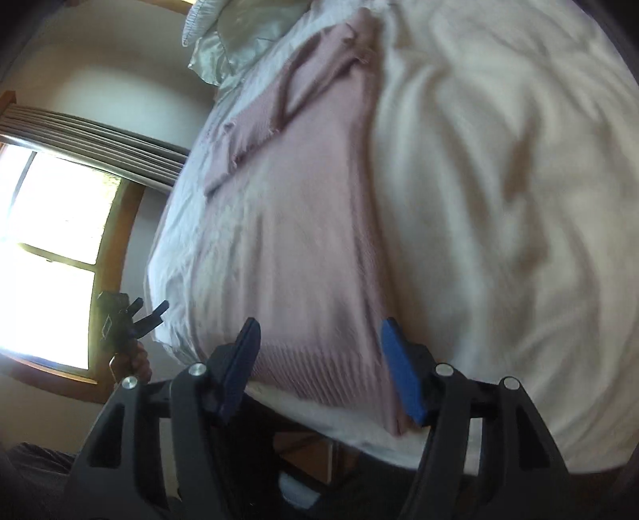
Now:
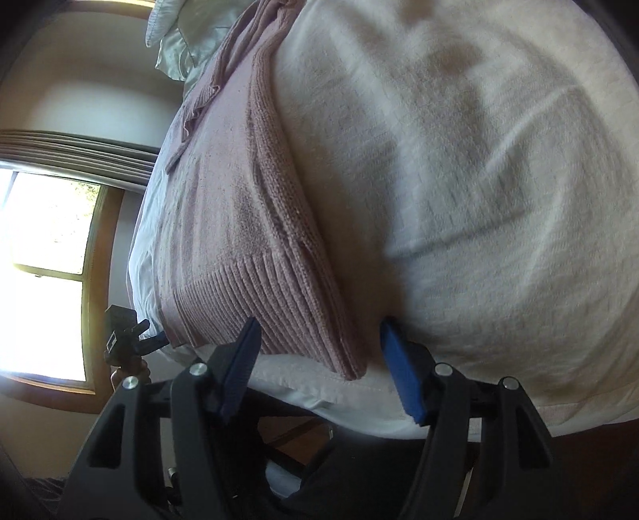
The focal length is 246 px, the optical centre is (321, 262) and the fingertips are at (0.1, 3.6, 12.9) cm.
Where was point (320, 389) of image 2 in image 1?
[365, 433]
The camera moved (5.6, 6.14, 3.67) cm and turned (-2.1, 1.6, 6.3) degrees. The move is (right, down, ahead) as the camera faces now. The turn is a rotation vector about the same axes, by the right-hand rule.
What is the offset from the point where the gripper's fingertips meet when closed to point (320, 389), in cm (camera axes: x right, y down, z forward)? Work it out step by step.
In image 1: (365, 433)
Lens distortion: too large to triangulate
Depth by eye ≈ 16.6 cm
Right of the camera ≈ 0.0 cm
Down from the camera ≈ 9.4 cm
From the fingertips = (right, down, depth) - fingertips = (0.0, 9.4, 16.6) - (0.1, 3.6, 12.9) = (-0.1, 5.8, 3.7) cm
Would closing now pinch that exact spot? no
